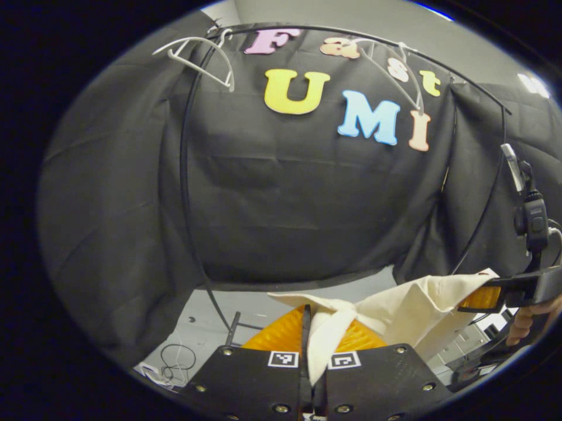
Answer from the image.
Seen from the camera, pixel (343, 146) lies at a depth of 856 millimetres.
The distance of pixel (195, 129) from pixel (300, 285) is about 1291 millimetres.
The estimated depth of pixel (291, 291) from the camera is 1206 millimetres.
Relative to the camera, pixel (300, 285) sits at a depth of 1243 millimetres.
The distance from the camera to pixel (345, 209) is 1019 millimetres.
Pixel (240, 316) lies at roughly 1052 millimetres from the camera.
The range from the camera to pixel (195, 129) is 793 millimetres.
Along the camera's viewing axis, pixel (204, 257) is 1113 millimetres out.
